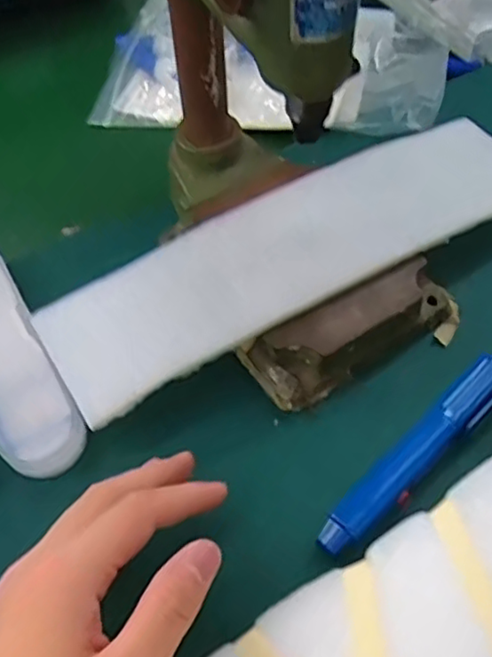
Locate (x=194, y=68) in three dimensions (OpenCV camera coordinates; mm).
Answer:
(-30, -151, 379)

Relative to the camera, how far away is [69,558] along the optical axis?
23.8 centimetres

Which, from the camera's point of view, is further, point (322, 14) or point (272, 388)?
point (272, 388)

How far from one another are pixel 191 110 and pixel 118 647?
307mm

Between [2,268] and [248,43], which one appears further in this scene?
[2,268]

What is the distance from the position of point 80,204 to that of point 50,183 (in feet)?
0.127

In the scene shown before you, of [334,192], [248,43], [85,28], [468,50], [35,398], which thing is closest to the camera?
[248,43]

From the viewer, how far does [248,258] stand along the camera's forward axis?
1.261 feet

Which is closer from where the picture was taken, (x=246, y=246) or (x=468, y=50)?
(x=246, y=246)

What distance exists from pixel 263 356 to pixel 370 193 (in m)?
0.124

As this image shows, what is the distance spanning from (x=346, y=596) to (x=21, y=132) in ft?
1.959

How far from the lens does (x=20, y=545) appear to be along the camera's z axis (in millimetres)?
330

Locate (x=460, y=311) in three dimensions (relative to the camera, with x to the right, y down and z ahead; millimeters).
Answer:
(132, -10, 398)

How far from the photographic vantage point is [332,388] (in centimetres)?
37.2

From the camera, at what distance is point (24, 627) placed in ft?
0.729

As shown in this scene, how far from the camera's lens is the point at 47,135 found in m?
0.689

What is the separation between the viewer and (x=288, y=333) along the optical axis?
1.175ft

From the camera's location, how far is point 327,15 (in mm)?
257

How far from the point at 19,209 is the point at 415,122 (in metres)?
0.454

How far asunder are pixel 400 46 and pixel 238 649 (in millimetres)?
461

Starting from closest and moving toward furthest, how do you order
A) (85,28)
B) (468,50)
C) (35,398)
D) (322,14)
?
(322,14), (35,398), (468,50), (85,28)

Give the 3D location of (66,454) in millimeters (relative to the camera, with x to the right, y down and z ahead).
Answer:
(-96, 68, 349)

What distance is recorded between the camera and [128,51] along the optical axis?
56.6 centimetres
